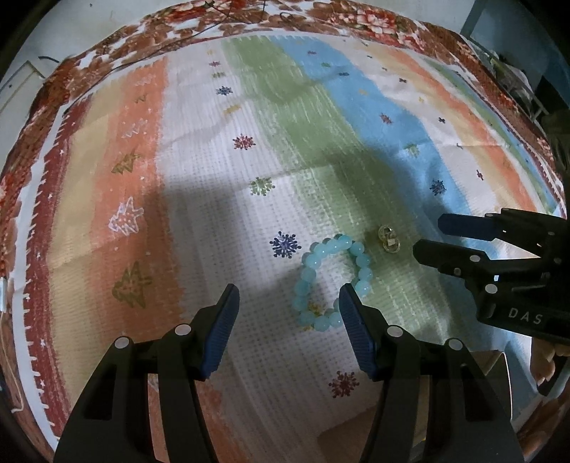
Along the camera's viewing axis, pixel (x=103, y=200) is 6.6 inches out.
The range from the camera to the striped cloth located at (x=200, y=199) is 7.0 inches.
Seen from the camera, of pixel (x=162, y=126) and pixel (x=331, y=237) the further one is pixel (x=162, y=126).
